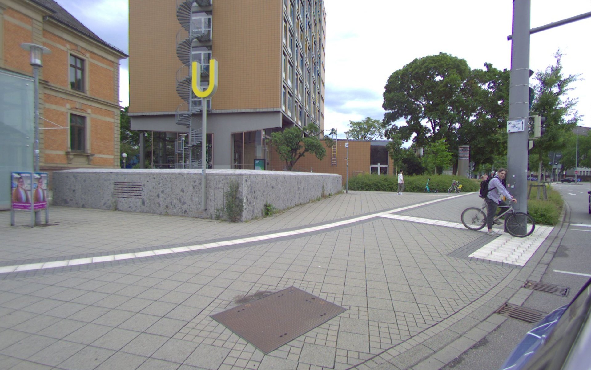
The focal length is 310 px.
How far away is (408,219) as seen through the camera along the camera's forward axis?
981cm

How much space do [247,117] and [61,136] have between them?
53.2 feet

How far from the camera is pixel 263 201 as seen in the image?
978 centimetres

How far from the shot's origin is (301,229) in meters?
7.66

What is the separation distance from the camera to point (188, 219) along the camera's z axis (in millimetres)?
8699

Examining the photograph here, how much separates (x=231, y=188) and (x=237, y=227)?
1.31 meters

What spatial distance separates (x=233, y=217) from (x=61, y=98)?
19.8 metres

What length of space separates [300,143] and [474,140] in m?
24.3

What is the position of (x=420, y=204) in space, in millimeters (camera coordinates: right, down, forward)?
(6106, 1034, 14480)

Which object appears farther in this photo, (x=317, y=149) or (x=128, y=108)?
(x=128, y=108)

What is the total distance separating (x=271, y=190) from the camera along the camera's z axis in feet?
34.0

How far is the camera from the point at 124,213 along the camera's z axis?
960cm

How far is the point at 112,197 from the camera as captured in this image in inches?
403

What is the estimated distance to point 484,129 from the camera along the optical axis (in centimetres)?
4172

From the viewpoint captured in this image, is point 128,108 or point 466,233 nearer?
point 466,233

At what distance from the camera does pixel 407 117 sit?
57300 millimetres

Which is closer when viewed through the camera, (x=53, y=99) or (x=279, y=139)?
(x=53, y=99)

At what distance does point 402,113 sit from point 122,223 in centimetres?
5467

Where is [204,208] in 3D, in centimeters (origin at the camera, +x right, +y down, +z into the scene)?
(-253, 77, 890)

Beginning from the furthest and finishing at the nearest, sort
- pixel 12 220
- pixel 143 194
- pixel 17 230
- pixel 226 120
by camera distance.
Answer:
pixel 226 120
pixel 143 194
pixel 12 220
pixel 17 230

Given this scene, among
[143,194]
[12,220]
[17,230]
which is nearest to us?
[17,230]

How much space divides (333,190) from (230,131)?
17.2 m

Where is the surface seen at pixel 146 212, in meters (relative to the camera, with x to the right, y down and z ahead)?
(-4.60, 0.94, 9.71)
